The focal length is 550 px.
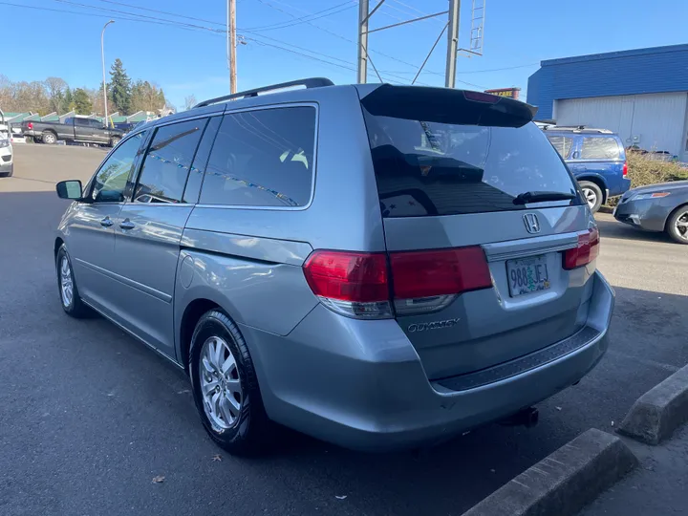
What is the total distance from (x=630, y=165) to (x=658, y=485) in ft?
48.9

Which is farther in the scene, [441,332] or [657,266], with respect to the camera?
[657,266]

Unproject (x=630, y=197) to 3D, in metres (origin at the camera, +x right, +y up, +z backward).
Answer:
(5.28, 1.12, -10.23)

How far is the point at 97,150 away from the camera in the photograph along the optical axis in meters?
30.9

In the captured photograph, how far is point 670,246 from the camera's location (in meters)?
9.58

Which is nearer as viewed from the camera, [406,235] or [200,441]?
[406,235]

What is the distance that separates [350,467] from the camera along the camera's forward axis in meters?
2.95

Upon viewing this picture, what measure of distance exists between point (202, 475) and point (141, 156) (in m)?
2.38

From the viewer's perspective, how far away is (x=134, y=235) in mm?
3791

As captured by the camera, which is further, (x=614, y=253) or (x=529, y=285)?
(x=614, y=253)

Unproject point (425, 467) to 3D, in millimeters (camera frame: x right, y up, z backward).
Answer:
(434, -1114, -2945)

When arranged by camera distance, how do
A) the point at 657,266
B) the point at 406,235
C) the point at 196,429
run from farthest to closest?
the point at 657,266
the point at 196,429
the point at 406,235

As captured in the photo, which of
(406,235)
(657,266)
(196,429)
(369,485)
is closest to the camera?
(406,235)

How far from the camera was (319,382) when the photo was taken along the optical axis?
2.32m

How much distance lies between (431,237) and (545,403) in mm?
1986

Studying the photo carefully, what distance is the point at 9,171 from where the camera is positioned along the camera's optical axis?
1842 centimetres

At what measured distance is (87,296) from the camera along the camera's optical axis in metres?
4.81

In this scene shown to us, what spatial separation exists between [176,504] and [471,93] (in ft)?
7.98

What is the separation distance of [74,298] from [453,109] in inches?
160

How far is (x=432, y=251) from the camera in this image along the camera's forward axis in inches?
89.6

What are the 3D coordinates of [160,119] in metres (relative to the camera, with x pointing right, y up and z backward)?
(-1.35, 1.02, -4.08)

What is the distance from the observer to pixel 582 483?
246cm

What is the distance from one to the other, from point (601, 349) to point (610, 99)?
3104cm
